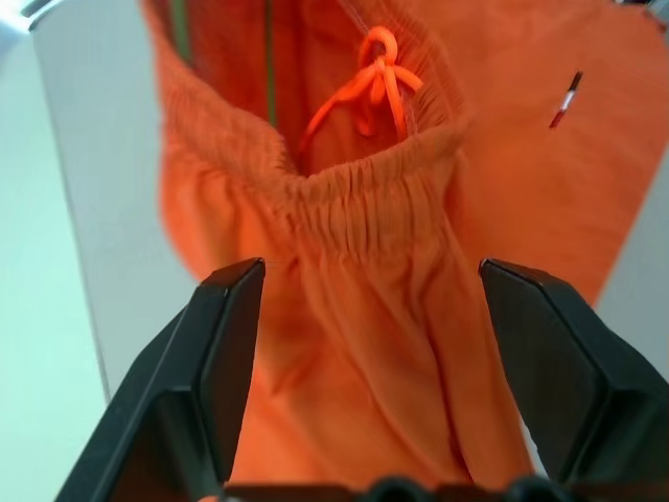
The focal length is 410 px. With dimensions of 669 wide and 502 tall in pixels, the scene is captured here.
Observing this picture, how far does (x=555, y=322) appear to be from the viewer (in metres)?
0.072

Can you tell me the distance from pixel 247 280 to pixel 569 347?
0.060 m

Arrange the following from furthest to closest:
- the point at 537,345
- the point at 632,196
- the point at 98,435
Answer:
1. the point at 632,196
2. the point at 537,345
3. the point at 98,435

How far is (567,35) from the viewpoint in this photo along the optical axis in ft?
0.773

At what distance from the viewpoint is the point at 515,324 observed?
0.086 metres

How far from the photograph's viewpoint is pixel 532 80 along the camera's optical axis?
237mm

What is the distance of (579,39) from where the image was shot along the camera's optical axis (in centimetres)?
23.2

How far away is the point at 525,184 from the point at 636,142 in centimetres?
5.8

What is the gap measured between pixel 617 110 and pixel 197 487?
0.254 metres

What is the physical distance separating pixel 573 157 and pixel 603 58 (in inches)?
2.37

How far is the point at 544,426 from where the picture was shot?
7.6 cm

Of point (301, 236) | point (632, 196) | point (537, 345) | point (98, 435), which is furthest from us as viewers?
point (632, 196)

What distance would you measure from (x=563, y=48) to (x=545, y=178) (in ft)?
0.267

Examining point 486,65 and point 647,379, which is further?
point 486,65

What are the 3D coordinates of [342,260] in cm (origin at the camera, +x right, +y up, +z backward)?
(0.2, -0.3, -13.1)

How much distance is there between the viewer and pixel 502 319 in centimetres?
9.4

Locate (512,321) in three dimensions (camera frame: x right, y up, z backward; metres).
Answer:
(0.038, -0.015, -0.088)

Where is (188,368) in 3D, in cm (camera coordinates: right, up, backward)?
(-2.2, -1.8, -6.2)

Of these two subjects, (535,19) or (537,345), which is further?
(535,19)

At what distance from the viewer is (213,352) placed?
0.215ft

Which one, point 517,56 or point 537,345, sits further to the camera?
point 517,56

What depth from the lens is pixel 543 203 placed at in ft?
0.707

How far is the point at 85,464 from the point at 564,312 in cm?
7.9
